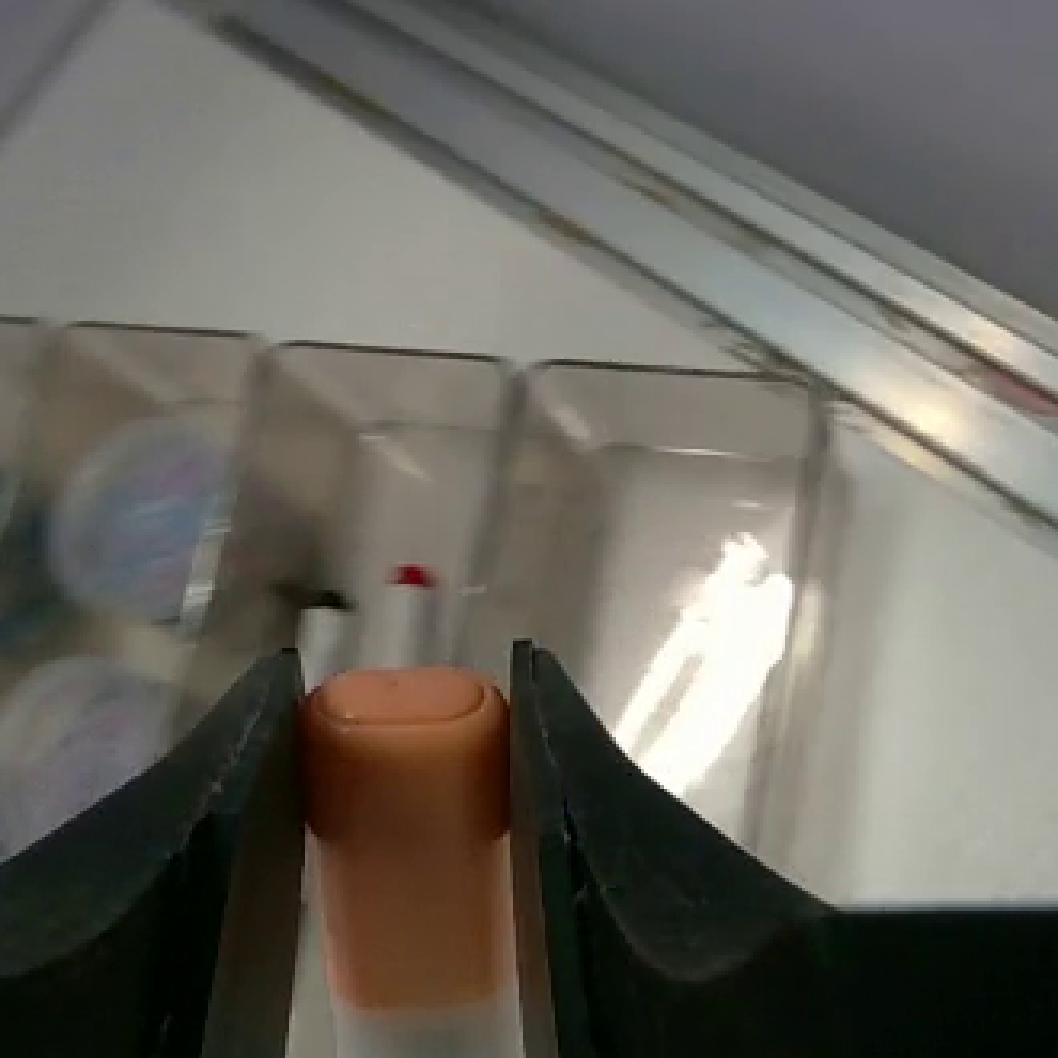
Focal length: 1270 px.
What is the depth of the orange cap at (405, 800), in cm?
15.3
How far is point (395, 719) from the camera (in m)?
0.141
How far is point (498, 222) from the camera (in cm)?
41.9
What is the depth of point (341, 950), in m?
0.149
